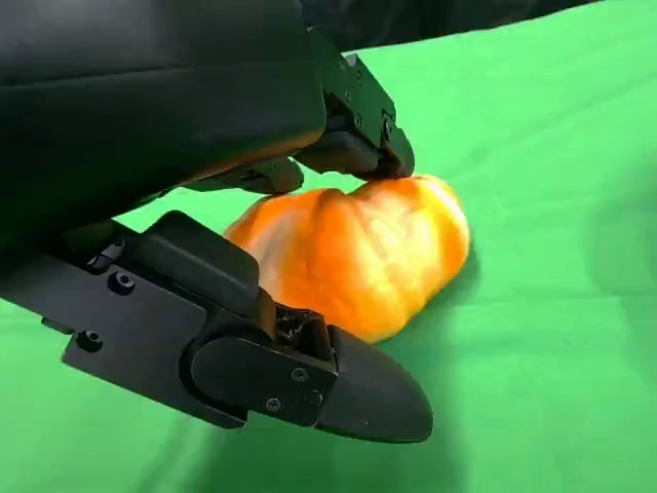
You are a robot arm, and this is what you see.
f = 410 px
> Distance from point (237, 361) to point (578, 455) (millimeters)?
Roughly 100 millimeters in a straight line.
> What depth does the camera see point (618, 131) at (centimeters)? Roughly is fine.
It's about 21 centimeters away.
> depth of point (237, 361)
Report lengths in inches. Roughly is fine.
Maybe 3 inches.
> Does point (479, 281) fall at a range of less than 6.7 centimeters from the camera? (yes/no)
No.
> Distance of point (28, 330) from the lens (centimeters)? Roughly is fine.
23 centimeters or so.
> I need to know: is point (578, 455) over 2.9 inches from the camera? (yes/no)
Yes.
